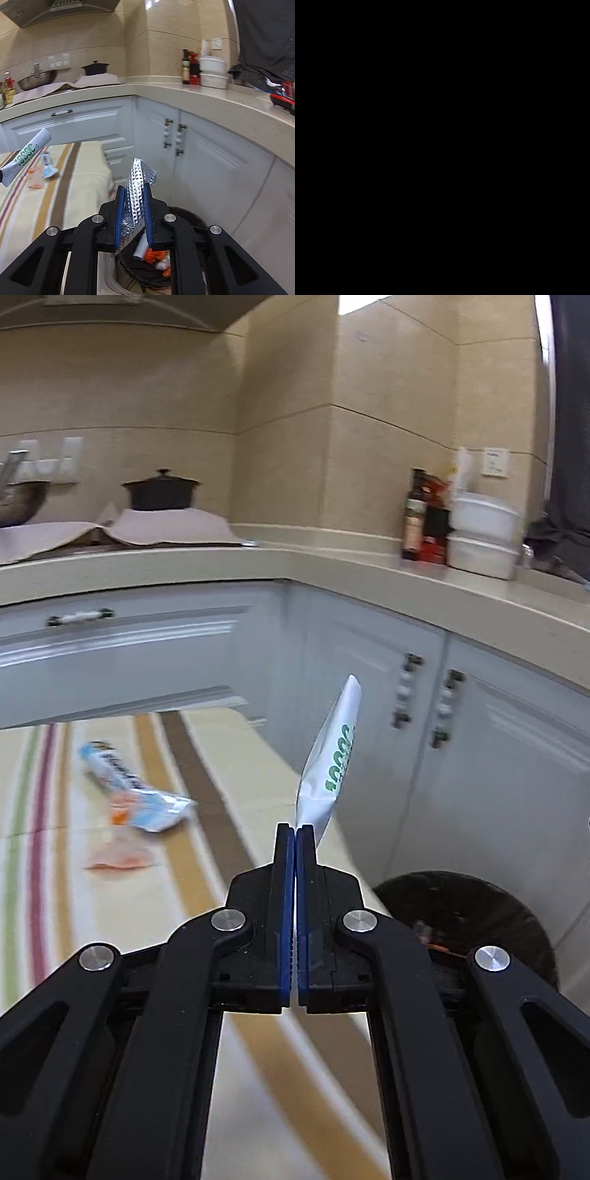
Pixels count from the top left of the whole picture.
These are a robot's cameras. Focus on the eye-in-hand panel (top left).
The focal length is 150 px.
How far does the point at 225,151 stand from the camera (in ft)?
1.10

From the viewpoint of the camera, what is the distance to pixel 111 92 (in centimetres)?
71.6

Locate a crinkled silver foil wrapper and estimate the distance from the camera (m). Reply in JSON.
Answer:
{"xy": [135, 198], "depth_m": 0.108}

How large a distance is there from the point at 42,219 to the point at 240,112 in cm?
42.5

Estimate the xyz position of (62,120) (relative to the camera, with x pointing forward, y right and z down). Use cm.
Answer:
(67.7, -44.0, -14.7)

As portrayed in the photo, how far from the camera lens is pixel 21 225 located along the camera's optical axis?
173 mm

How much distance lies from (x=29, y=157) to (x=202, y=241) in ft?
0.64

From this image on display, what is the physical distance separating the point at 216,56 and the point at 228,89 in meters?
0.26

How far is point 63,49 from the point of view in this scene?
897 mm

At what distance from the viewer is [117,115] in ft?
2.63

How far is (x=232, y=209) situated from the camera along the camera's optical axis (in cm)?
32.7

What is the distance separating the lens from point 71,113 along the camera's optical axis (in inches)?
27.01

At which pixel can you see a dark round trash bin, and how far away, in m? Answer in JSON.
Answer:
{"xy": [155, 267], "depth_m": 0.340}

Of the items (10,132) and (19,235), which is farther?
(10,132)

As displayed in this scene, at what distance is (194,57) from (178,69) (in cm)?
14.3

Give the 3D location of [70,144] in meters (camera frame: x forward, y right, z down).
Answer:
(0.488, -0.276, -0.011)

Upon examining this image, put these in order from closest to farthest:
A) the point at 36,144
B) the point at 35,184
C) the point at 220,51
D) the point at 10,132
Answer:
the point at 36,144
the point at 35,184
the point at 10,132
the point at 220,51

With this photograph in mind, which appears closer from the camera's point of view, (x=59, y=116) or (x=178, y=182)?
(x=178, y=182)

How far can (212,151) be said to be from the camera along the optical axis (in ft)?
1.25
